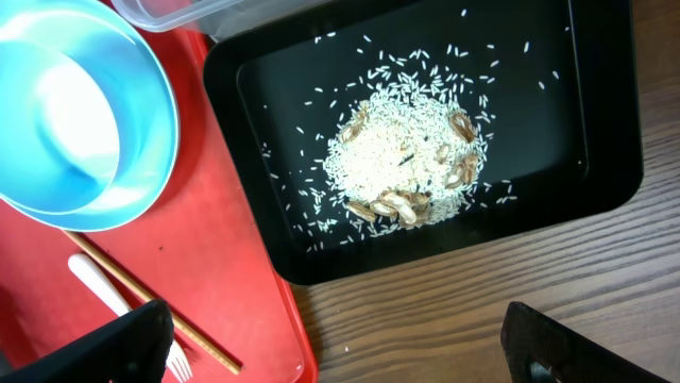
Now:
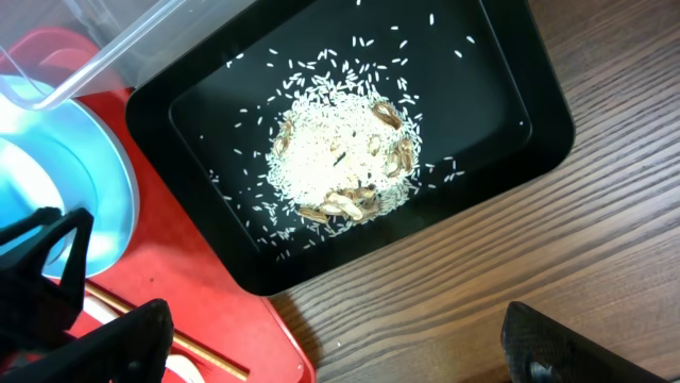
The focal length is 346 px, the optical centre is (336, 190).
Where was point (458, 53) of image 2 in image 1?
[541, 85]
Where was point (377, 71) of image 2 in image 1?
[463, 83]
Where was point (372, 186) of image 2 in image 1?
[429, 193]
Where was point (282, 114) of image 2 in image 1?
[358, 102]
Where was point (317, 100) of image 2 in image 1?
[397, 97]
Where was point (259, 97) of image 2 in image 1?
[339, 80]
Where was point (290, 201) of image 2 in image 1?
[340, 192]
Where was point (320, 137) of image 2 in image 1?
[392, 134]
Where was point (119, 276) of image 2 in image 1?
[125, 237]
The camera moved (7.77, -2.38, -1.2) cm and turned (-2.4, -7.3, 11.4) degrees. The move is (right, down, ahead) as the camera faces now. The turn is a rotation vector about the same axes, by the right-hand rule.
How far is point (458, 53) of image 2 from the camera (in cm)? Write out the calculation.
Match in image 1: (541, 85)
Lens distortion: small
Without the rotation = (541, 85) rotated by (2.4, 7.3, -11.4) degrees = (580, 12)
Disparity in x = 580 − 458 = 122 px
Pixels from centre = 580 − 336 = 244 px
Depth = (focal length × move right − pixels from centre × move ahead) / disparity = (346 × 7.77 − 244 × (-1.2)) / 122 = (2688.42 − (-292.8)) / 122 = 2981.22 / 122 = 24.4 cm
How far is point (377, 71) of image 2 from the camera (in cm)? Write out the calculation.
Match in image 1: (463, 83)
Lens distortion: small
Without the rotation = (463, 83) rotated by (2.4, 7.3, -11.4) degrees = (490, 31)
Disparity in x = 490 − 377 = 113 px
Pixels from centre = 490 − 336 = 154 px
Depth = (focal length × move right − pixels from centre × move ahead) / disparity = (346 × 7.77 − 154 × (-1.2)) / 113 = (2688.42 − (-184.8)) / 113 = 2873.22 / 113 = 25.4 cm
